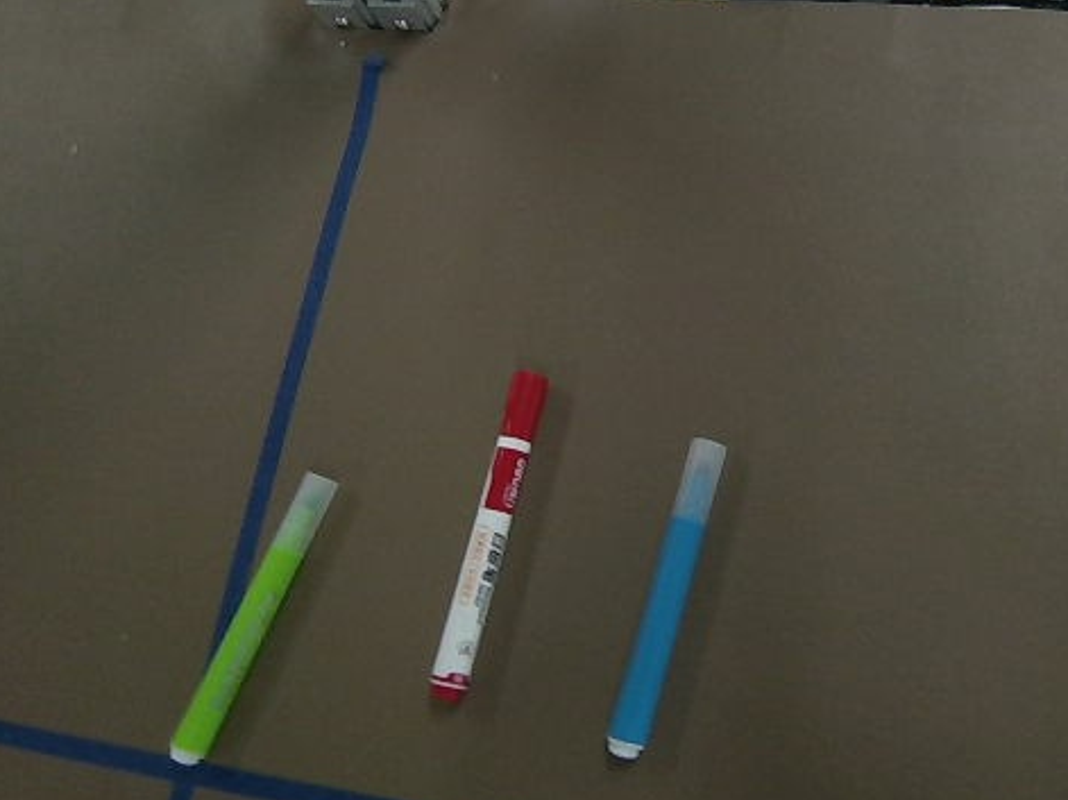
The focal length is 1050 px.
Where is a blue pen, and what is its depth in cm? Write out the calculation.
Location: (633, 719)
Opposite edges: (622, 758), (708, 441)
Apparent span = sqrt((708 - 622)^2 + (758 - 441)^2) = 328 px
Actual span ≈ 13.3 cm
Distance from the camera = focal length * actual span / apparent span = 1050 * 13.3 / 328 = 42.6 cm
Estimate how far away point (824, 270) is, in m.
0.477
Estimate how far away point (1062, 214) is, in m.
0.467
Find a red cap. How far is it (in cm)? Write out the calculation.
Location: (527, 388)
Opposite edges: (517, 435), (533, 372)
Apparent span = sqrt((533 - 517)^2 + (435 - 372)^2) = 65 px
Actual span ≈ 3.0 cm
Distance from the camera = focal length * actual span / apparent span = 1050 * 3.0 / 65 = 48.5 cm
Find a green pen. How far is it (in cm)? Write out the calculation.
Location: (225, 674)
Opposite edges: (182, 762), (321, 477)
Apparent span = sqrt((321 - 182)^2 + (762 - 477)^2) = 317 px
Actual span ≈ 13.1 cm
Distance from the camera = focal length * actual span / apparent span = 1050 * 13.1 / 317 = 43.4 cm
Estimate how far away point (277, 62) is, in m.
0.558
